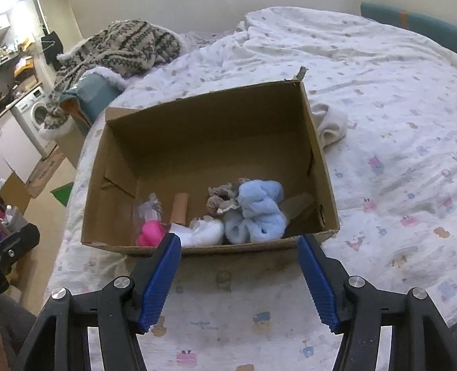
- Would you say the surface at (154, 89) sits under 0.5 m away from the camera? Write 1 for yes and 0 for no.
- 0
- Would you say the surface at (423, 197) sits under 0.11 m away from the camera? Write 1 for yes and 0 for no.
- 0
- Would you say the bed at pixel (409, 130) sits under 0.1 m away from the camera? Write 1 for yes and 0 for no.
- 0
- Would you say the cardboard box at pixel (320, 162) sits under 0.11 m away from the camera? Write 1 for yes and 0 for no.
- 0
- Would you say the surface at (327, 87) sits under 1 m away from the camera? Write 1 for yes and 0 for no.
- 1
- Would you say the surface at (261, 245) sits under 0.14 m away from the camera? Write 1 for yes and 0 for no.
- 0
